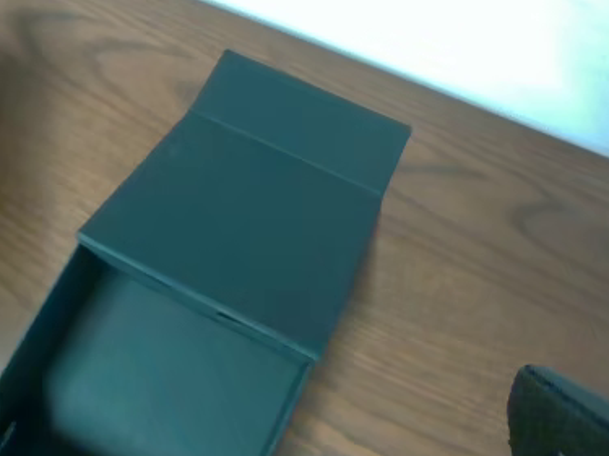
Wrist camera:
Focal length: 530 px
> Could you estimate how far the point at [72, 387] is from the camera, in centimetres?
43
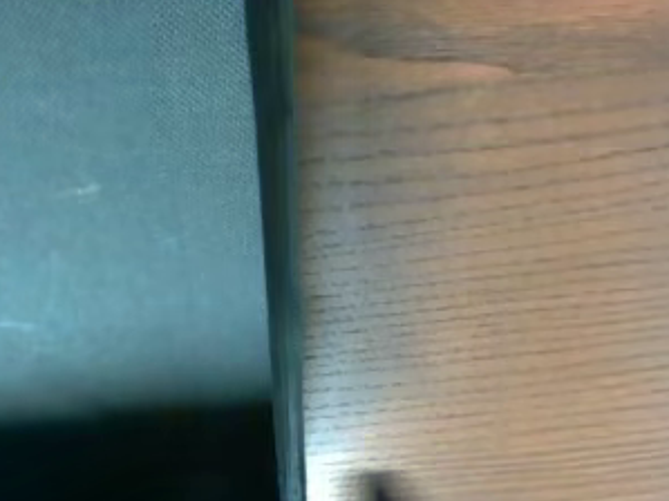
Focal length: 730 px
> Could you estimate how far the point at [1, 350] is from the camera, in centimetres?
16
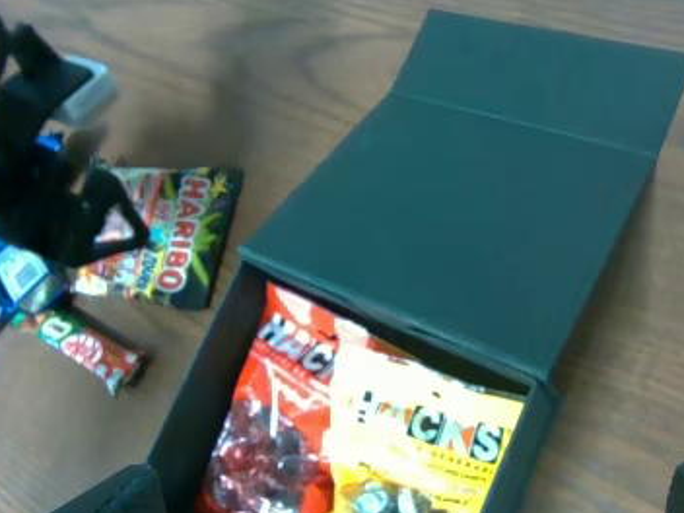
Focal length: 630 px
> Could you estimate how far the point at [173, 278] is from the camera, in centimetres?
51
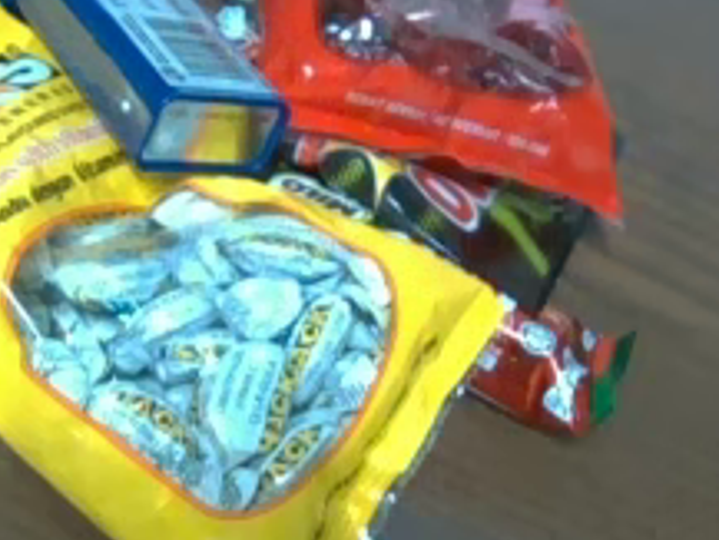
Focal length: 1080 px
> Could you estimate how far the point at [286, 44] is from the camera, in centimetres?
29
